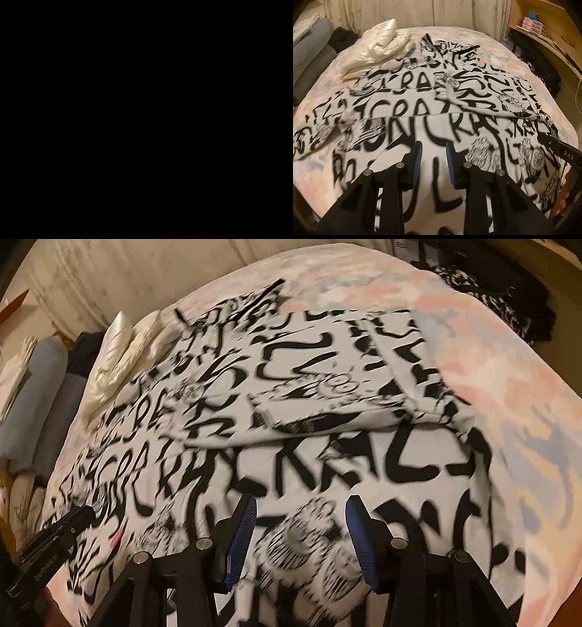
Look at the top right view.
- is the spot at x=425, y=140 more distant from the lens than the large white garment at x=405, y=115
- no
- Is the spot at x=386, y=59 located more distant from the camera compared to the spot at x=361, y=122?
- yes
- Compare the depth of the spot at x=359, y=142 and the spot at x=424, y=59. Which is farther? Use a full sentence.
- Of the pair the spot at x=359, y=142 and the spot at x=424, y=59, the one farther out is the spot at x=424, y=59.
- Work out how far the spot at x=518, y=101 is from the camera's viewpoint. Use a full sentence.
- The camera is separated from the spot at x=518, y=101 by 30.5 cm.
